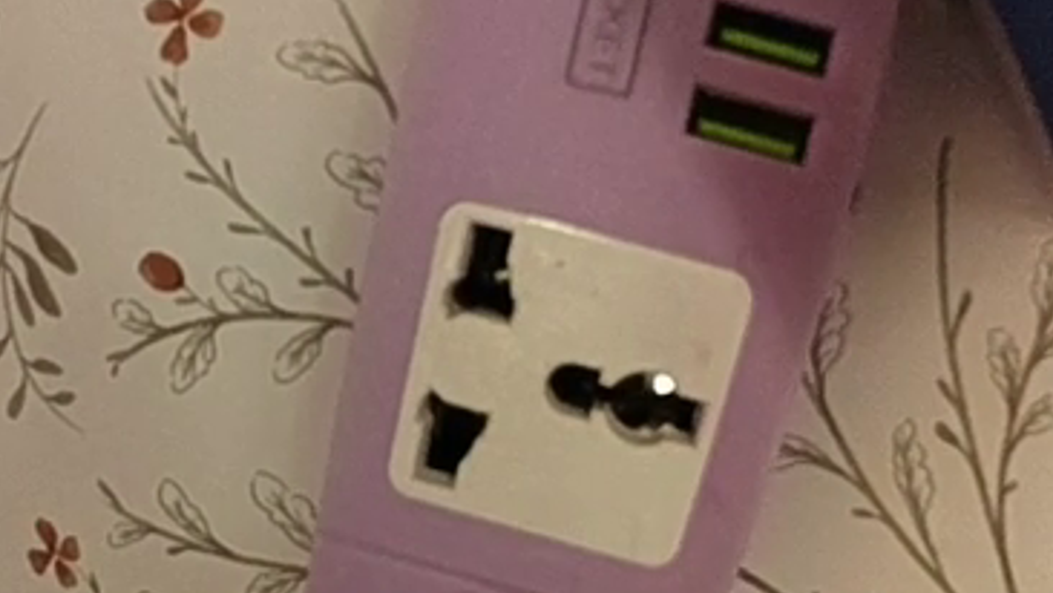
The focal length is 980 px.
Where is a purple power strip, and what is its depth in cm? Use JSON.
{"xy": [654, 50], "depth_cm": 9.2}
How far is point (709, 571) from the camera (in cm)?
10.5
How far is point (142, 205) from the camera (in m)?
0.142
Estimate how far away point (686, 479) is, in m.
0.103
